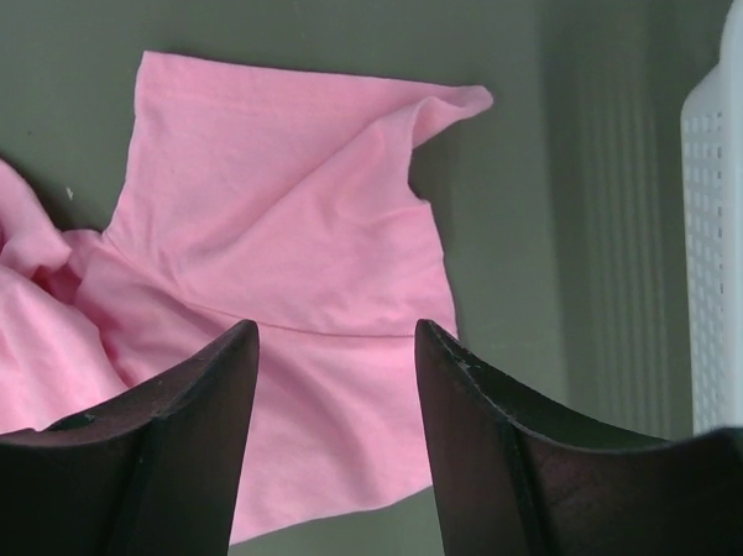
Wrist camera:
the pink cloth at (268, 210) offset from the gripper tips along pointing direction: 10.6 cm
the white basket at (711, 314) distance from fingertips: 17.3 cm
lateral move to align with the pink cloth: 3.7 cm left
